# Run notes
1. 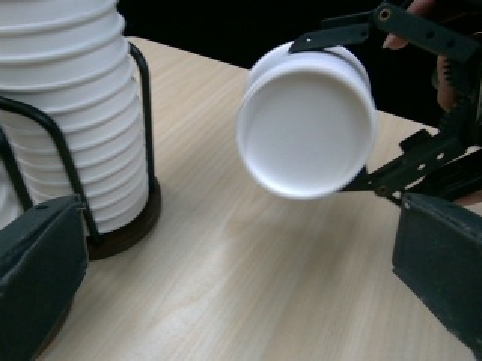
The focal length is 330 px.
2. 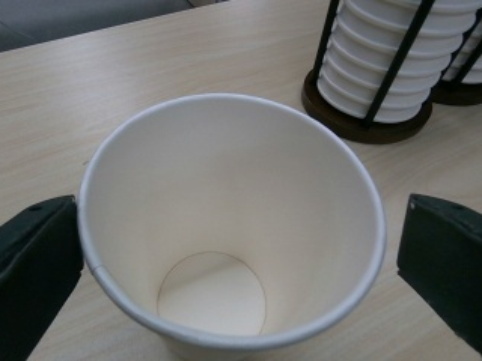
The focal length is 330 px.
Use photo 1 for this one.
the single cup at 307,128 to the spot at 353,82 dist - 0.032 m
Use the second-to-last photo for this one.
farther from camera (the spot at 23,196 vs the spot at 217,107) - The spot at 217,107
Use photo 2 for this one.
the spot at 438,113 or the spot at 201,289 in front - The spot at 201,289
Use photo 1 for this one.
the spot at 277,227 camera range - 0.277 m
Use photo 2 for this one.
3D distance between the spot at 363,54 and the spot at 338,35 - 0.027 m
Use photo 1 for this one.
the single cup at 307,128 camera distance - 0.178 m
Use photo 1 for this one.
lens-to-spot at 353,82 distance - 0.161 m
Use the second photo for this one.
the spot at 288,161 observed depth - 0.116 m
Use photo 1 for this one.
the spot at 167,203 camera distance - 0.283 m
